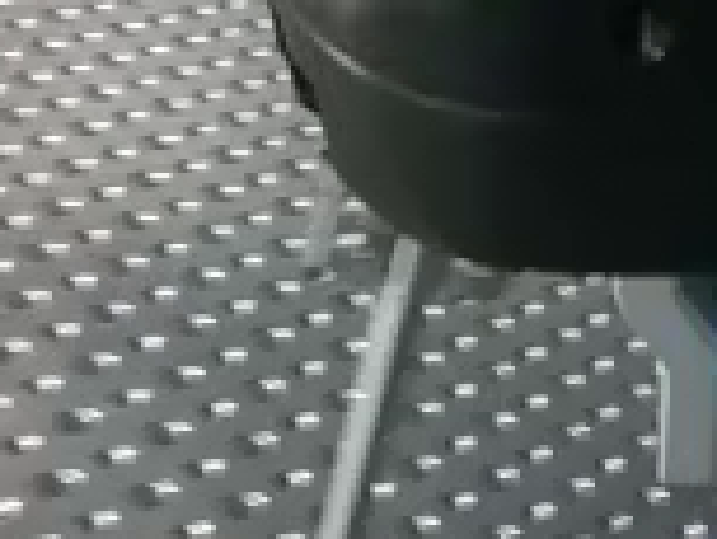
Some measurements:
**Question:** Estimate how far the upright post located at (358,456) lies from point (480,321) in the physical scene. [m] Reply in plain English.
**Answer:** Going straight from point (480,321) to the upright post located at (358,456) covers 0.146 m.

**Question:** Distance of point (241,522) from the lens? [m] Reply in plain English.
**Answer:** Point (241,522) is at a depth of 0.329 m.

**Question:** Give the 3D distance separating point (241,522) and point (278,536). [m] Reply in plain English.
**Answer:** The vector from point (241,522) to point (278,536) has a length of 0.009 m.

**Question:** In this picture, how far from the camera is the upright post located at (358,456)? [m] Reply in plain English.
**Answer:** The distance from the camera to the upright post located at (358,456) comes out to 0.262 m.

